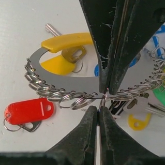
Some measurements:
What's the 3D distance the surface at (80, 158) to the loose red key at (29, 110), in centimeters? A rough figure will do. 16 cm
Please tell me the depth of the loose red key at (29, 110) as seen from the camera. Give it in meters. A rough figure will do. 0.23 m
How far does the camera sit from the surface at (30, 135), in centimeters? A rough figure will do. 23 cm
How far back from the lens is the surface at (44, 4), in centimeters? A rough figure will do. 25 cm
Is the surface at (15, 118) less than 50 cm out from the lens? yep
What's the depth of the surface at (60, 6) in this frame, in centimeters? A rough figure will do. 25 cm
